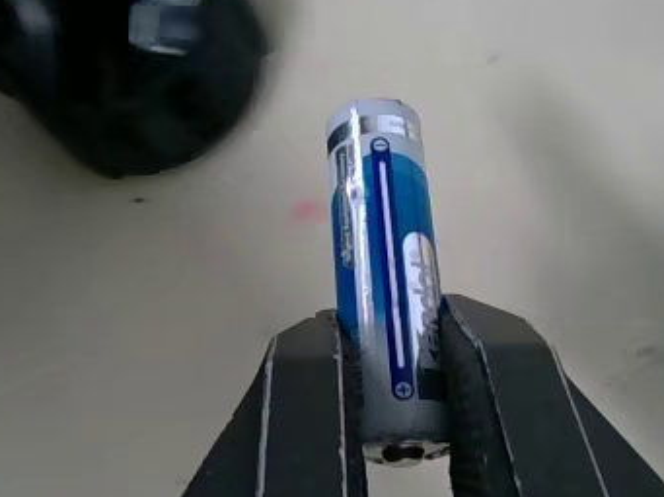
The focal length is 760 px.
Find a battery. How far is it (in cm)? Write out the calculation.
Location: (382, 209)
Opposite edges: (337, 284), (436, 278)
Span in the image = √((436 - 337)² + (284 - 278)²) = 99 px
Actual span ≈ 1.3 cm
Distance = focal length × actual span / span in the image = 760 × 1.3 / 99 = 10.0 cm
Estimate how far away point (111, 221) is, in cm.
18.7
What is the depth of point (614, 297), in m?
0.160
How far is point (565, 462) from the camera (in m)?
0.064
